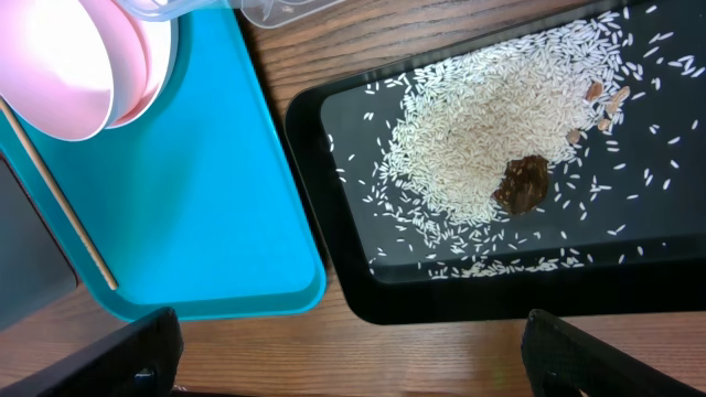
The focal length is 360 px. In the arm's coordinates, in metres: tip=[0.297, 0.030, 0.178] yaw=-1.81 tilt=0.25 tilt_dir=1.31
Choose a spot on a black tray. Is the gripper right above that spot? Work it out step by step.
Black tray: at (653, 285)
Going straight down, the gripper lands at: (415, 145)
Error right in the picture ≈ 0.167 m
Error up in the picture ≈ -0.081 m
Picture right, in the arm's axes = (cos(yaw), sin(yaw)) = (cos(-1.81), sin(-1.81)) = (-0.237, -0.972)
Picture up, in the arm's axes = (-sin(yaw), cos(yaw)) = (0.972, -0.237)
Move = error right * picture right + error up * picture up = 0.167 * (-0.237, -0.972) + (-0.081) * (0.972, -0.237) = (-0.118, -0.143) m
New position = tip + move = (0.297, 0.030) + (-0.118, -0.143) = (0.179, -0.113) m
Length of the move = sqrt((-0.118)^2 + (-0.143)^2) = 0.185 m
Lined up (within 0.02 m)? 0.185 >= 0.02, so no
